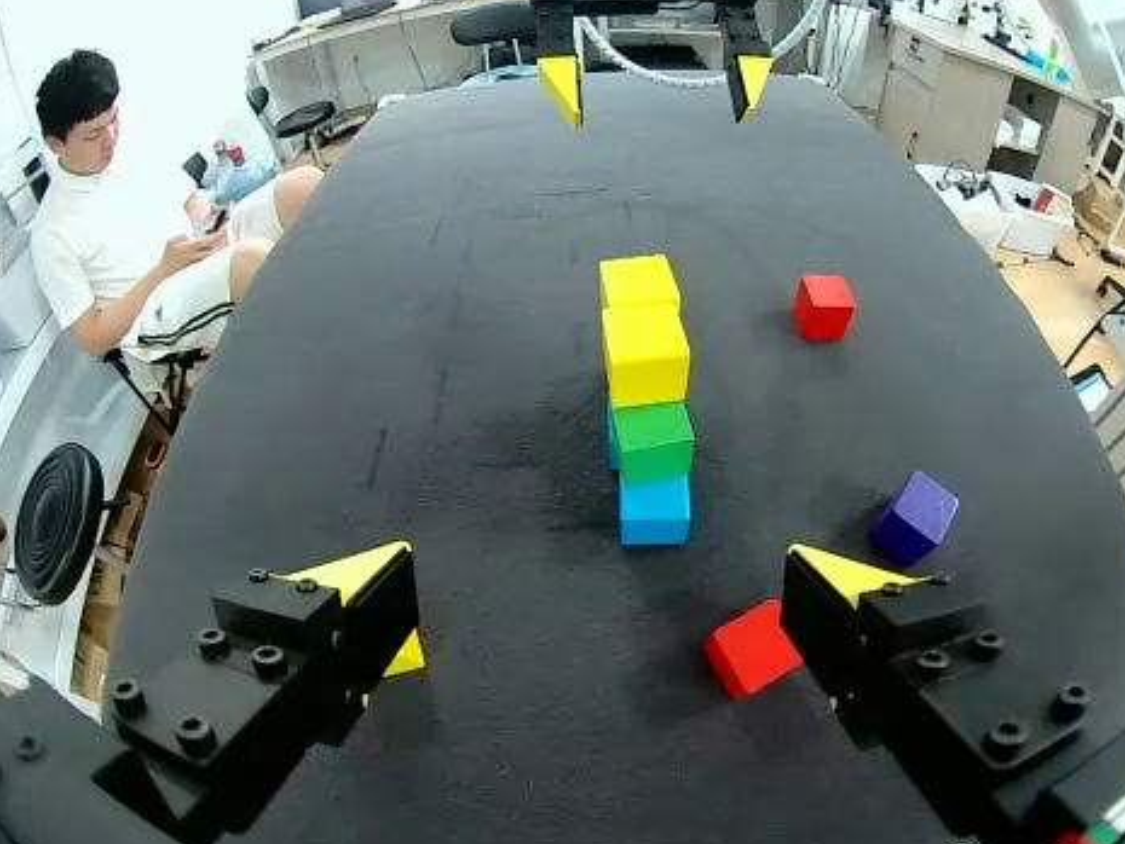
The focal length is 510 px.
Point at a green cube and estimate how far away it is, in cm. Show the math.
Location: (656, 438)
Edges: (616, 448), (693, 437)
Size in pixels = sqrt((693 - 616)^2 + (448 - 437)^2) = 78 px
True size: about 3.1 cm
Depth = focal length * true size / size in pixels = 510 * 3.1 / 78 = 20.3 cm
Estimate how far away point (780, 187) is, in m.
0.434
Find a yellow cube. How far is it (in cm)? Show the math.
Location: (647, 349)
Edges: (642, 308), (651, 402)
Size in pixels = sqrt((651 - 642)^2 + (402 - 308)^2) = 94 px
True size: about 3.8 cm
Depth = focal length * true size / size in pixels = 510 * 3.8 / 94 = 20.6 cm
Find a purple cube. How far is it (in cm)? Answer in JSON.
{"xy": [920, 513], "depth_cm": 19.6}
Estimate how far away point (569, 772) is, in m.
0.162
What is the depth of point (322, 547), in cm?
23.2
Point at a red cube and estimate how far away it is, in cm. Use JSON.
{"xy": [823, 305], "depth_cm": 28.8}
